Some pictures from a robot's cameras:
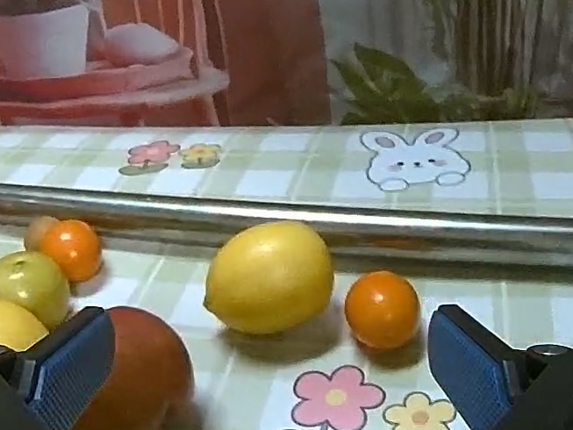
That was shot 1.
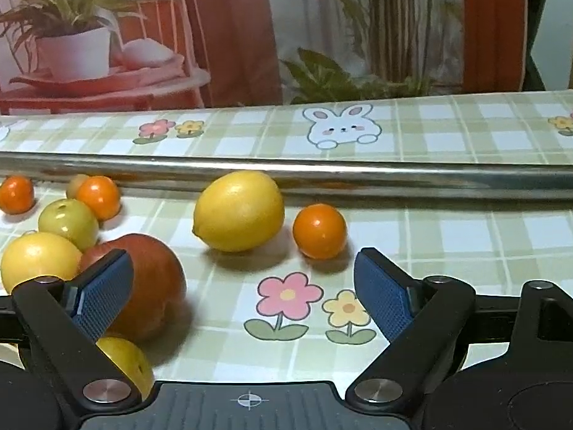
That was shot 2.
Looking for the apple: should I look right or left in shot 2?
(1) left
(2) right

(1) left

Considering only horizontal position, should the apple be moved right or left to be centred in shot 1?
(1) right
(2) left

(1) right

